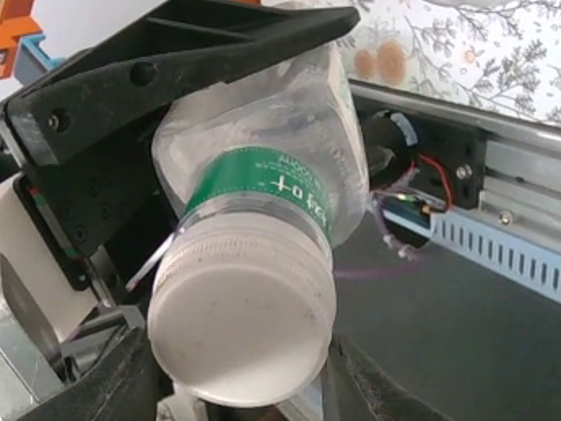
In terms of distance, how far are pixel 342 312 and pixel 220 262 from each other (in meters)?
0.700

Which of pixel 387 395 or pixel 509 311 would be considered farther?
pixel 509 311

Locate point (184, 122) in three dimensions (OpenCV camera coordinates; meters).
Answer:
(-0.030, -0.027, 0.202)

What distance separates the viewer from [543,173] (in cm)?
48.3

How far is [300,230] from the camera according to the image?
5.47 inches

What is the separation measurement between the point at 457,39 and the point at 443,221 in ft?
0.532

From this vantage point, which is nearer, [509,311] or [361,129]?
[509,311]

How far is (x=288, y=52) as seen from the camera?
22.7cm

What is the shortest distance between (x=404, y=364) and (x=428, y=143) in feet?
0.903

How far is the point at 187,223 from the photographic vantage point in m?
0.144

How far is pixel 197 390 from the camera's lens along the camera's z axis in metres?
0.136

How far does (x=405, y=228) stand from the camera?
0.648 meters

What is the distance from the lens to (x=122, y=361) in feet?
0.373

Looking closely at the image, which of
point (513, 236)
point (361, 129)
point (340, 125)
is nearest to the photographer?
point (340, 125)

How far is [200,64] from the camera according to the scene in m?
0.219

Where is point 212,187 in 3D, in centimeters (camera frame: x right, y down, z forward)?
(-1.7, -0.5, 15.7)

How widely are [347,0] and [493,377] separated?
38.1cm

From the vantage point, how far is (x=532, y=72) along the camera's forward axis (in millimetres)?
469

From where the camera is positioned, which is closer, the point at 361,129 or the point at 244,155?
the point at 244,155

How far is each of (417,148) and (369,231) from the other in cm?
14.7

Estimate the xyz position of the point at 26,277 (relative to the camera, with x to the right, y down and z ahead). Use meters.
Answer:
(-0.089, 0.023, 0.219)

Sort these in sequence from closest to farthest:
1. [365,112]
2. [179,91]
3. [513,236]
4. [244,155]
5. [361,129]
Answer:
[244,155] → [179,91] → [513,236] → [361,129] → [365,112]

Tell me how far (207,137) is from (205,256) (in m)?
0.074
